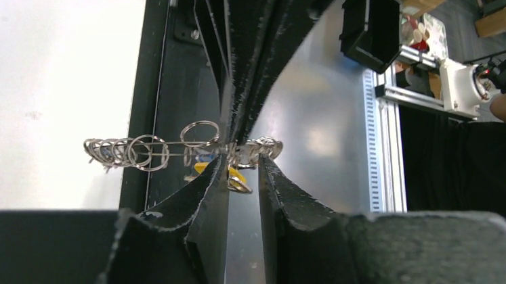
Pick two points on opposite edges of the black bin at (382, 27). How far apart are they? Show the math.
Real size ≈ 13.0 cm
Edges: (343, 22), (399, 28)
Apparent size = √((399 - 343)² + (28 - 22)²) = 56 px
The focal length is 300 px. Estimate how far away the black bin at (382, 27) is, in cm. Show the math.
Depth = focal length · real size / apparent size = 300 · 13.0 / 56 = 69.6 cm
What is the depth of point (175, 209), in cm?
7.8
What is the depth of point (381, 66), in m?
0.664
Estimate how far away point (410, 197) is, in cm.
88.8
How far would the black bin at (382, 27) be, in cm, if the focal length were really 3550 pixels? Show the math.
Depth = focal length · real size / apparent size = 3550 · 13.0 / 56 = 824.1 cm
